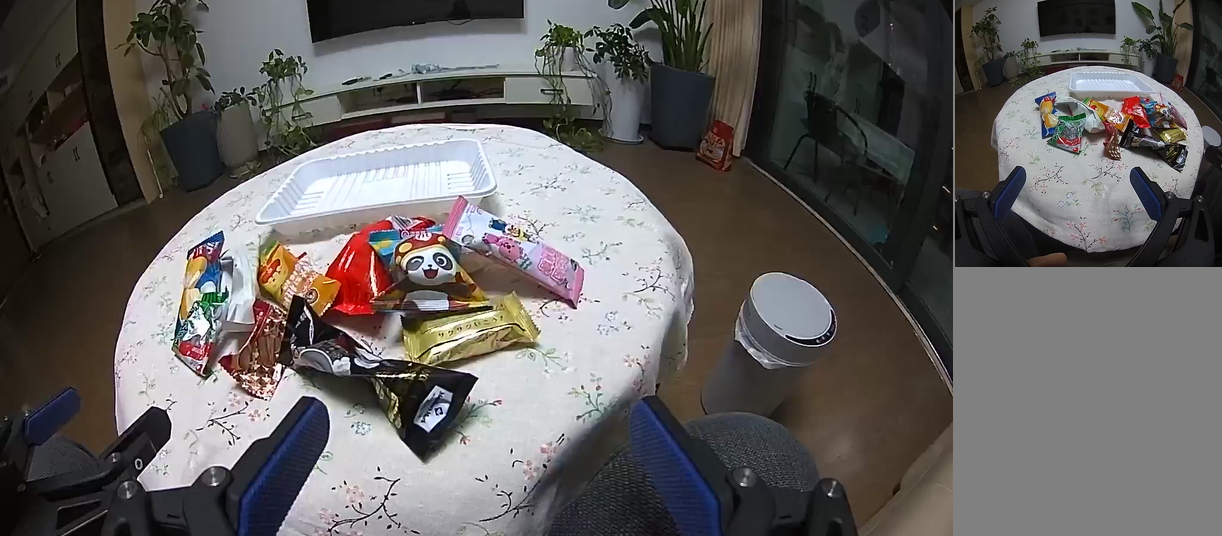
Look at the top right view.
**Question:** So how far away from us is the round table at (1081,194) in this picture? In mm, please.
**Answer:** 162mm

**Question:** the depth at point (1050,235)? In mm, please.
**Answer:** 132mm

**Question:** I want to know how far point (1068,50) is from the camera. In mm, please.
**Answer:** 1933mm

